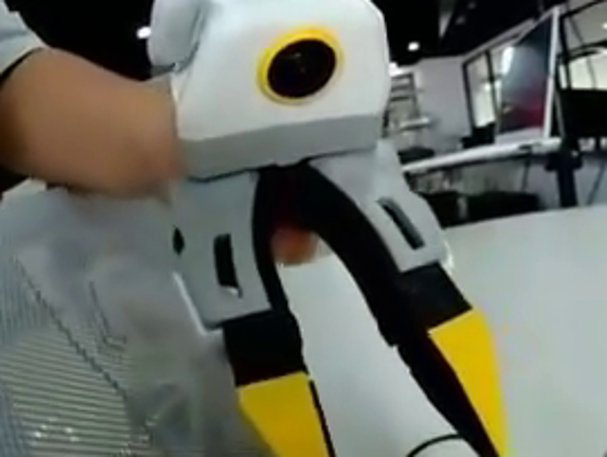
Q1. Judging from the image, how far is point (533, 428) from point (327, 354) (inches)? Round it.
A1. around 7 in

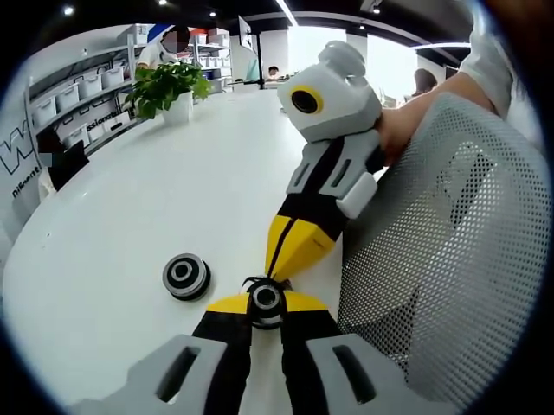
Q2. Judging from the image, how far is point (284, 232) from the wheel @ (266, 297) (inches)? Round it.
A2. around 2 in

